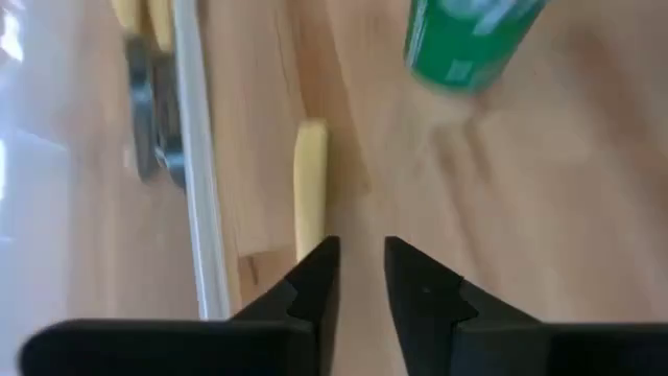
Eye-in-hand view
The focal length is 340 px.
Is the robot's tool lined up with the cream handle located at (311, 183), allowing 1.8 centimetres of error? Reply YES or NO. NO
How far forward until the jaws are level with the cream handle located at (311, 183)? 10.1 centimetres
